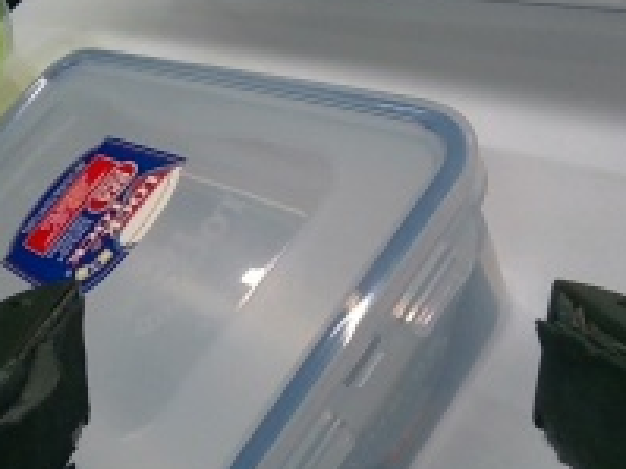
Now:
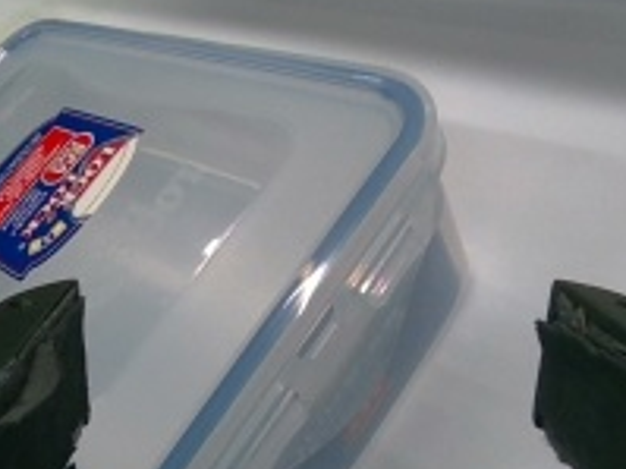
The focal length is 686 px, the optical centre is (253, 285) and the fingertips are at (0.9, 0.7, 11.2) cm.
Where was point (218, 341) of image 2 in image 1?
[265, 369]
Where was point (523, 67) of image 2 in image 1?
[558, 93]
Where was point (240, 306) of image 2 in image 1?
[287, 335]
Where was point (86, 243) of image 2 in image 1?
[132, 271]
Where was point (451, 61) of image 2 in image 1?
[485, 86]
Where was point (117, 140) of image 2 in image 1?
[162, 168]
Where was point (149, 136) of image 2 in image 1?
[192, 165]
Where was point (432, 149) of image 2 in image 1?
[474, 179]
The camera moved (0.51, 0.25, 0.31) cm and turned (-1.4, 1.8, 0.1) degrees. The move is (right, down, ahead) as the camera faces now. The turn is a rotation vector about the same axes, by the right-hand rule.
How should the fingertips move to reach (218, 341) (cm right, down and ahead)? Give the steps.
Match in image 1: (265, 369)
Lens distortion: small
Without the rotation = (265, 369) rotated by (1.4, -1.8, -0.1) degrees = (244, 352)
Disparity in x = 244 − 218 = 26 px
Pixels from centre = 244 − 253 = -9 px
Depth = (focal length × move right − pixels from centre × move ahead) / disparity = (686 × 0.51 − (-9) × 0.31) / 26 = (349.86 − (-2.79)) / 26 = 352.65 / 26 = 13.6 cm
Right of the camera = (x − centre x) × depth / focal length = (218 − 253) × 13.6 / 686 = -0.7 cm
Down from the camera = (y − centre y) × depth / focal length = (341 − 285) × 13.6 / 686 = 1.1 cm
Offset = (right, down, depth) − fingertips = (-0.7, 1.1, 13.6) − (0.9, 0.7, 11.2) = (-1.6, 0.4, 2.4) cm
Would closing now pinch that exact spot? no
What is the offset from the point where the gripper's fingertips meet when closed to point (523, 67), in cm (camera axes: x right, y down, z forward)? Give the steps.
Match in image 1: (558, 93)
Lens distortion: small
Without the rotation = (558, 93) rotated by (1.4, -1.8, -0.1) degrees = (534, 77)
Disparity in x = 534 − 523 = 11 px
Pixels from centre = 534 − 253 = 281 px
Depth = (focal length × move right − pixels from centre × move ahead) / disparity = (686 × 0.51 − 281 × 0.31) / 11 = (349.86 − 87.11) / 11 = 262.75 / 11 = 23.9 cm
Right of the camera = (x − centre x) × depth / focal length = (523 − 253) × 23.9 / 686 = 9.4 cm
Down from the camera = (y − centre y) × depth / focal length = (67 − 285) × 23.9 / 686 = -7.6 cm
Offset = (right, down, depth) − fingertips = (9.4, -7.6, 23.9) − (0.9, 0.7, 11.2) = (8.5, -8.3, 12.7) cm
Would closing now pinch that exact spot? no
